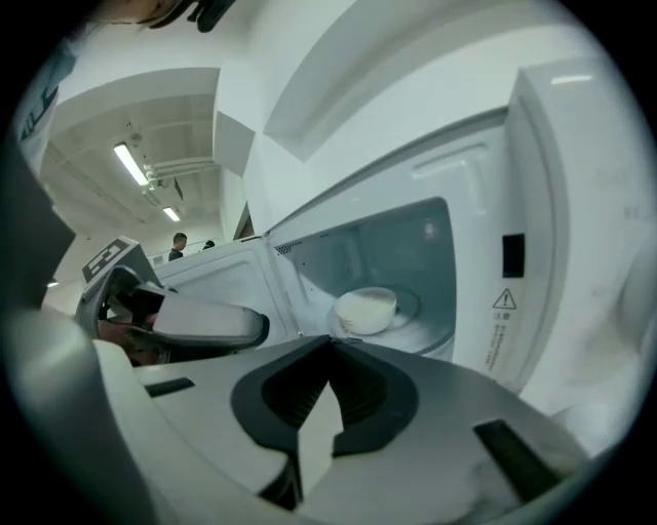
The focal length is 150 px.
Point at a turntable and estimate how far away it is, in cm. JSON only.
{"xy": [403, 319], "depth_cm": 23.9}
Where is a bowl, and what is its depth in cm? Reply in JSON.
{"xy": [366, 309], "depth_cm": 22.2}
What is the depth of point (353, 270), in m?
0.432
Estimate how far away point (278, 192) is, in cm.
53.1
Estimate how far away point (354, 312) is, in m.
0.223
